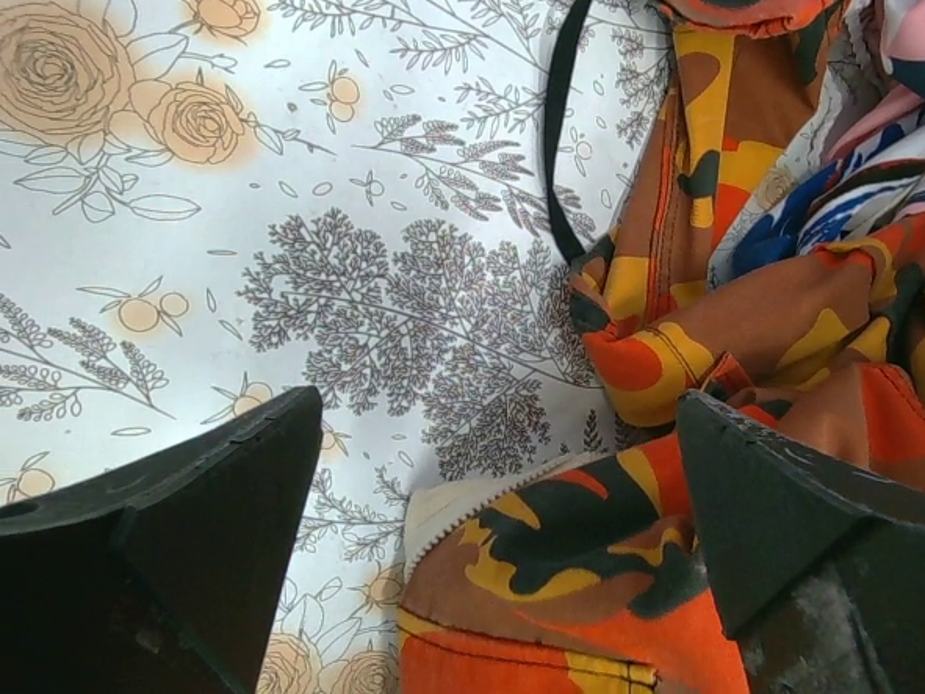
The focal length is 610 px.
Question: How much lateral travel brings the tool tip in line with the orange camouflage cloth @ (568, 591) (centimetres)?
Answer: Right: 2.1 centimeters.

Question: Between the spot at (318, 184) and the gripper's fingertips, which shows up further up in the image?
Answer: The spot at (318, 184).

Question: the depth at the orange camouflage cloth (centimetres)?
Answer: 17.5 centimeters.

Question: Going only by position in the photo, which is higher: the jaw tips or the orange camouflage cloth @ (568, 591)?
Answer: The jaw tips.

